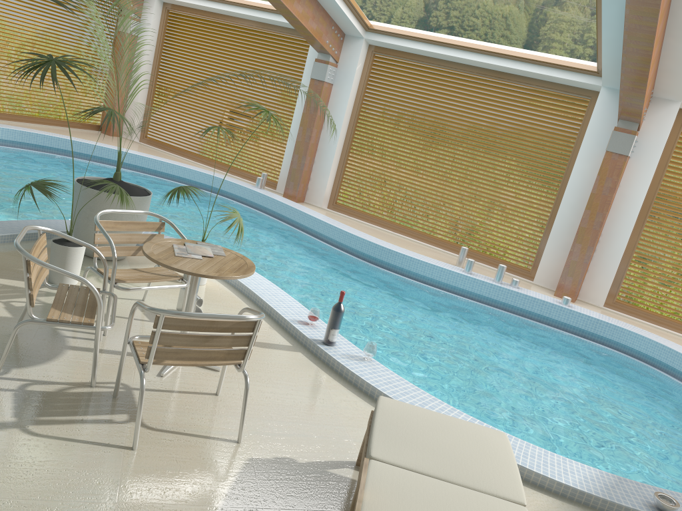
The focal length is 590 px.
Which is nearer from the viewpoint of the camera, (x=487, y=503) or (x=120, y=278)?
(x=487, y=503)

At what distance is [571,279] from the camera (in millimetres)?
8620

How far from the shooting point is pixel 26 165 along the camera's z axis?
929 centimetres

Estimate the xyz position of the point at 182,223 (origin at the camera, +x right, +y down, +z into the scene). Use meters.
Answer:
(-2.23, -0.45, 8.31)

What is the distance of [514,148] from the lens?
31.5 ft

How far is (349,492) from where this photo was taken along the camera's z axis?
9.77ft

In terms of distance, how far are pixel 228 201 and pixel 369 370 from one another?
699cm

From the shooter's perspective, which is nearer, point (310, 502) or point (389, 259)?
point (310, 502)

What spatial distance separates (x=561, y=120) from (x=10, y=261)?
25.7ft

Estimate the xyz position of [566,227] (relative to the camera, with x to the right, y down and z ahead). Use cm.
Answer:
(338, -42, 887)

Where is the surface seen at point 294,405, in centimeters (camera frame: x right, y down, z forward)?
(-29, 93, 368)

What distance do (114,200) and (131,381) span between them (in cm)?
211

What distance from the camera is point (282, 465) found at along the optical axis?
3.05m

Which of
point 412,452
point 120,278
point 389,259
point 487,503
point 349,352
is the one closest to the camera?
point 487,503

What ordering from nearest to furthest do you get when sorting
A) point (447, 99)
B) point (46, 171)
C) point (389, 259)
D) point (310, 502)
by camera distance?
point (310, 502) < point (389, 259) < point (46, 171) < point (447, 99)

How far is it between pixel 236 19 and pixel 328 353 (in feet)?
30.4

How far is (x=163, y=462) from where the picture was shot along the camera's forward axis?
2831mm

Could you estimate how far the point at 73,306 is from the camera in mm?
3398

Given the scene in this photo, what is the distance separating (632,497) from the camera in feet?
11.5

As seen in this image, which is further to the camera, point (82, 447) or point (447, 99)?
point (447, 99)

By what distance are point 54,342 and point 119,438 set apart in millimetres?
1070

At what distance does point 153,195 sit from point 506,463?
8.02m

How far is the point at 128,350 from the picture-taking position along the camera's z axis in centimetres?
381
